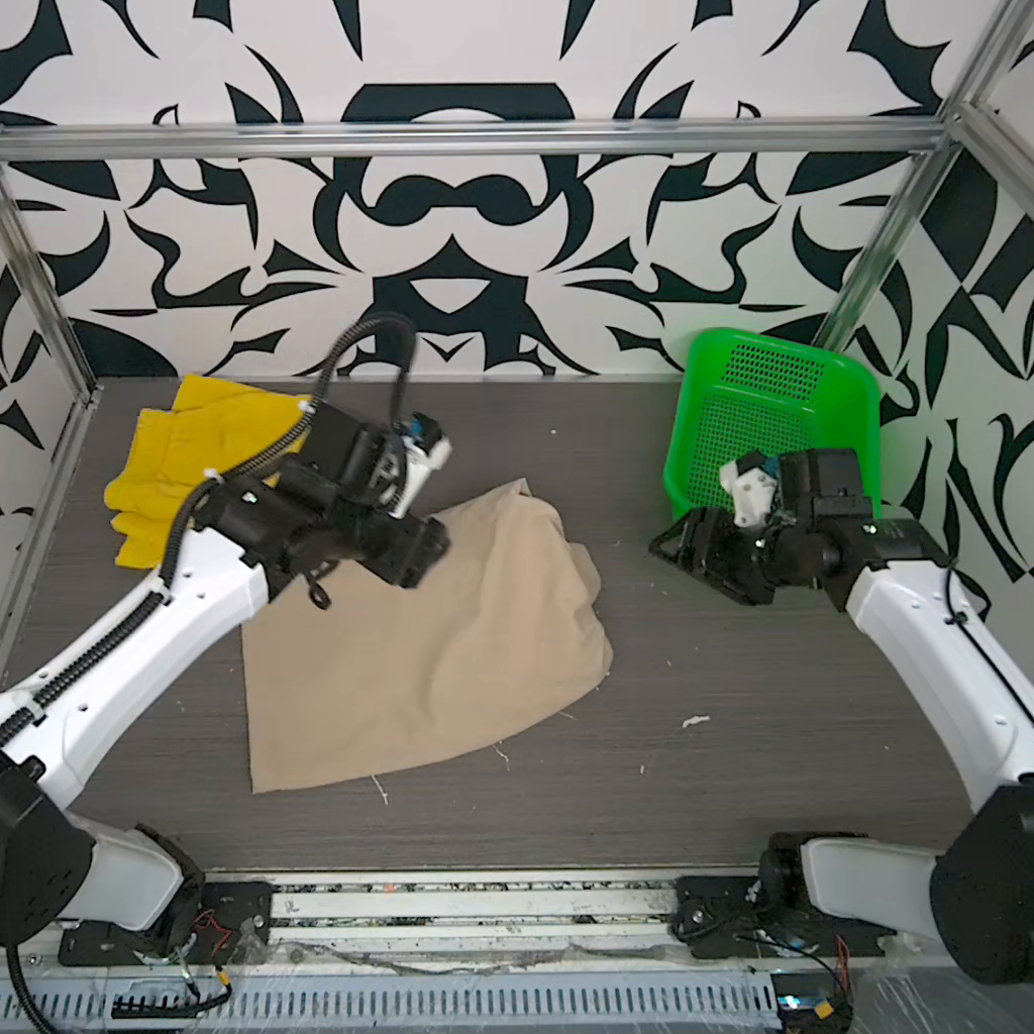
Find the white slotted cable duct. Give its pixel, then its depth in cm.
(511, 993), 72.1 cm
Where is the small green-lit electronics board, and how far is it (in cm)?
(815, 1009), 71.5 cm
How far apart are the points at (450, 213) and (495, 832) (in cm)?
77.7
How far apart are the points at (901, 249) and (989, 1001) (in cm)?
88.4
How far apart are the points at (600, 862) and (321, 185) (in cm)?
88.3
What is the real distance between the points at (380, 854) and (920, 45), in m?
1.105
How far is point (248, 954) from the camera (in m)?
0.729
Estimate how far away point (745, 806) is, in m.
0.829
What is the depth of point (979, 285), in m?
0.925
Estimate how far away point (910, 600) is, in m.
0.537
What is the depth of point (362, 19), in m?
0.871
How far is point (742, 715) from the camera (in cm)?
88.6
